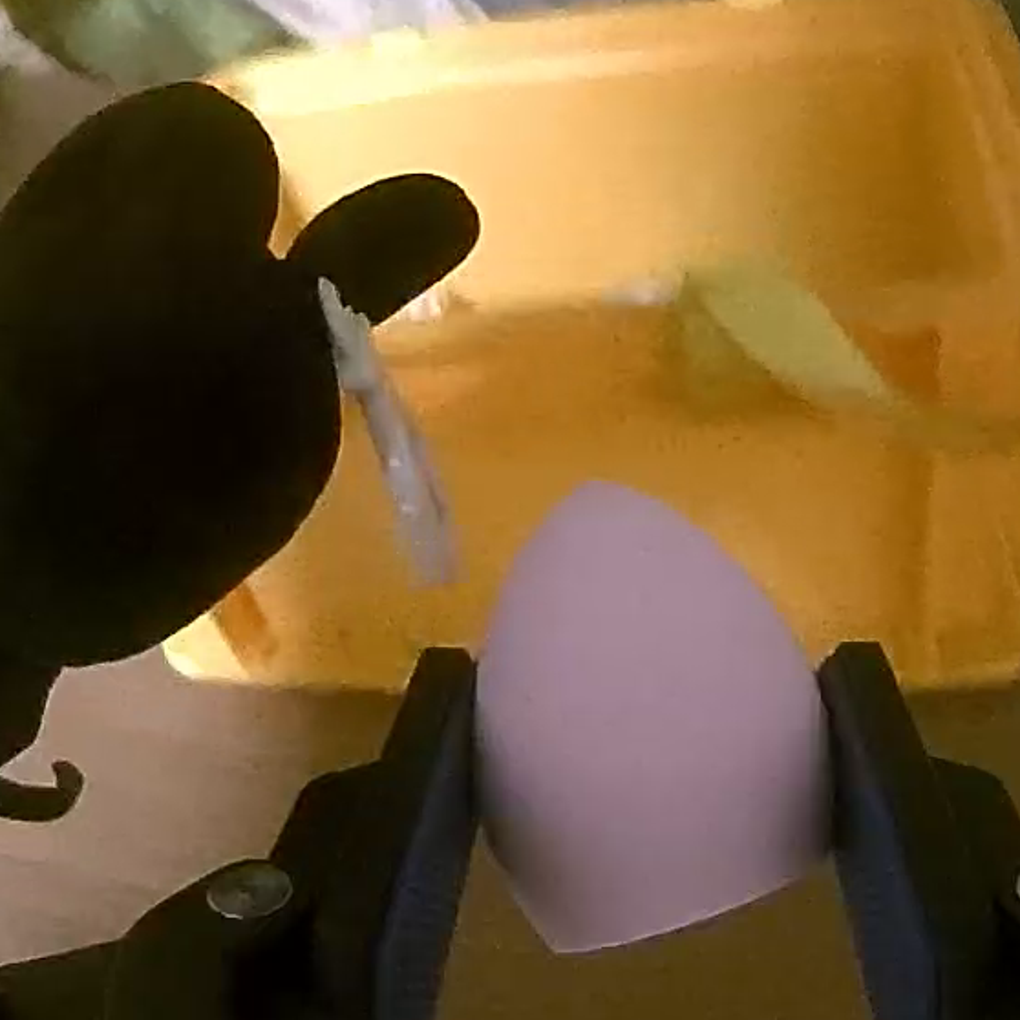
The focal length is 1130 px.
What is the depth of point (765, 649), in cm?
10.6
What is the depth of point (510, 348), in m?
0.249
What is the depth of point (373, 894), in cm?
7.9
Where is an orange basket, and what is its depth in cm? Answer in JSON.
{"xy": [812, 145], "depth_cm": 39.5}
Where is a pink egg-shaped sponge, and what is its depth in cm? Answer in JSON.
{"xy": [649, 750], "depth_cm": 9.7}
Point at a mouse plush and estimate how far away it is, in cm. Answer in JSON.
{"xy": [136, 403], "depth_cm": 10.9}
